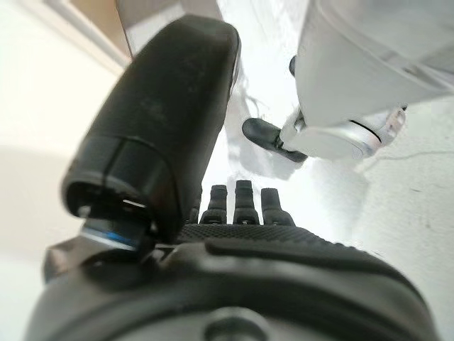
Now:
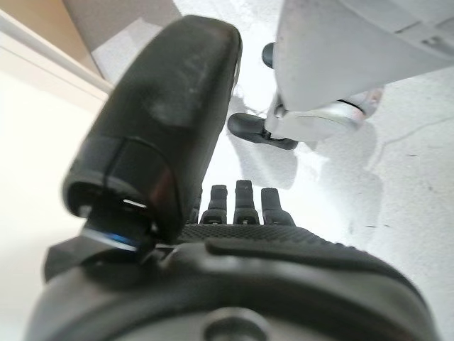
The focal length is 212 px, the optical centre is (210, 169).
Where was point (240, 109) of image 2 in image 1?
[256, 114]
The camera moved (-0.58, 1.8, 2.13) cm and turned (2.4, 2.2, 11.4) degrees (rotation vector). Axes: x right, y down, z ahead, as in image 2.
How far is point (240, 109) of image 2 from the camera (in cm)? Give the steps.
In image 1: (256, 114)
Lens distortion: small
With the camera's turn undone = (256, 114) rotated by (-2.4, -2.2, -11.4) degrees = (236, 117)
Shift in y = 117 - 109 = 8 px, too small to triangulate
Depth by eye ≈ 70.5 cm
